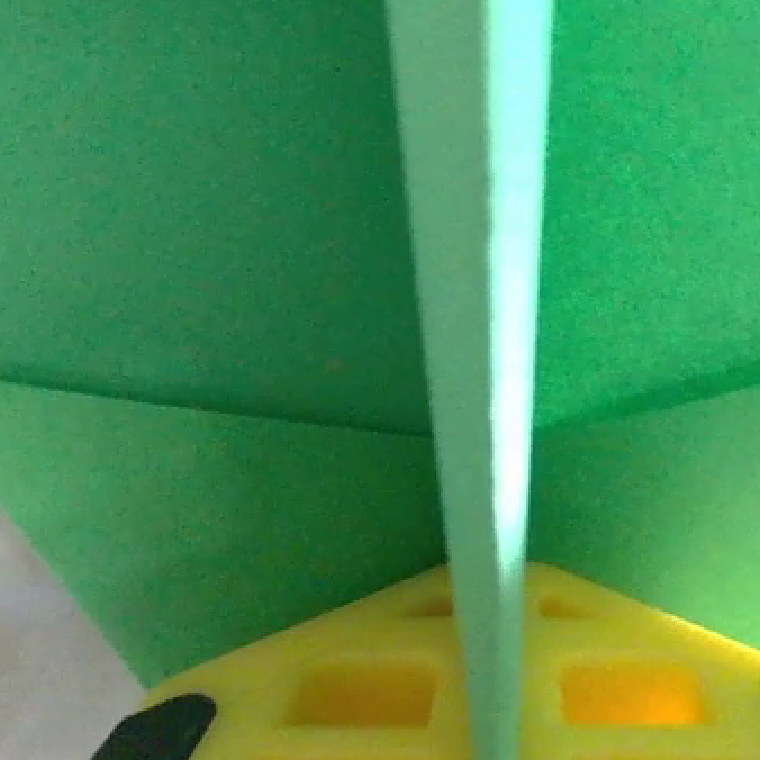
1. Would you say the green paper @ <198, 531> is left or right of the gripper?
Looks like left.
